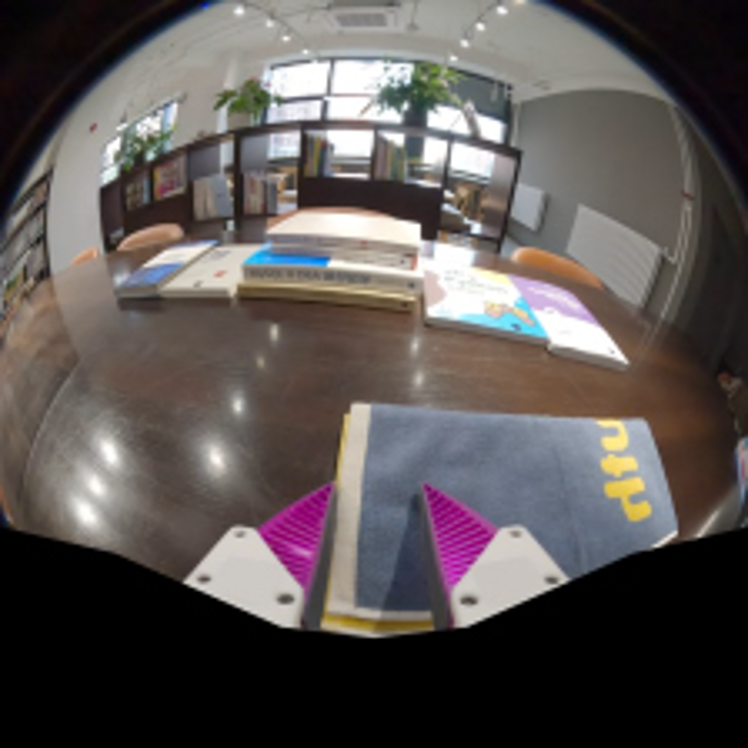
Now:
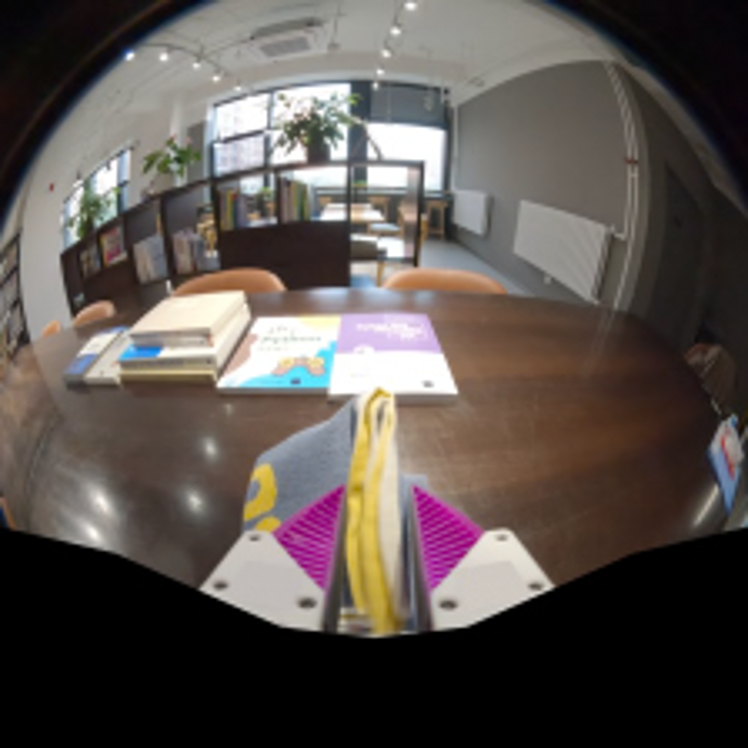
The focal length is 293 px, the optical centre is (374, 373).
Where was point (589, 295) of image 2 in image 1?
[638, 305]
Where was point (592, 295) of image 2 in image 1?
[640, 306]
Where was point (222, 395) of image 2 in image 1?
[431, 327]
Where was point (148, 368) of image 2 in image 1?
[302, 281]
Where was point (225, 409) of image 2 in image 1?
[446, 343]
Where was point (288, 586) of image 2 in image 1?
on the gripper
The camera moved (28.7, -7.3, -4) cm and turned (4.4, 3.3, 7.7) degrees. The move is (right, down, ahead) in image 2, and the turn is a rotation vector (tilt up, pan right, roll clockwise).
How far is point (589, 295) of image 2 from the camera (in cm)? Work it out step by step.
In image 1: (638, 305)
Lens distortion: too large to triangulate
Depth by eye ≈ 187.9 cm
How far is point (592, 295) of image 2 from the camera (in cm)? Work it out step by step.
In image 1: (640, 306)
Lens distortion: too large to triangulate
Depth by eye ≈ 185.5 cm
